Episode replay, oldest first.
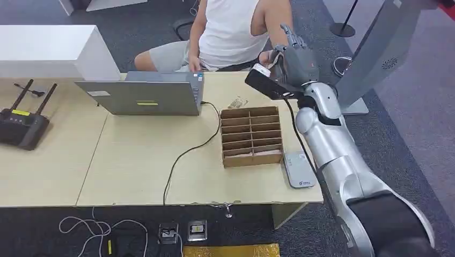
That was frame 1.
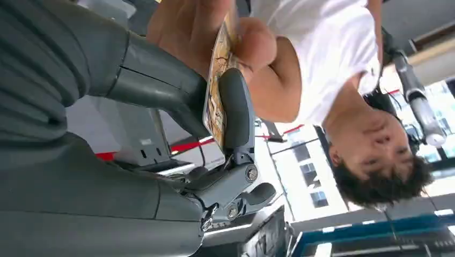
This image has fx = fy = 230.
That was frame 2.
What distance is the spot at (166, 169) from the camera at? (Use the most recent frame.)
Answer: 122.9cm
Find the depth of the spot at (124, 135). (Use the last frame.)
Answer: 116.2cm
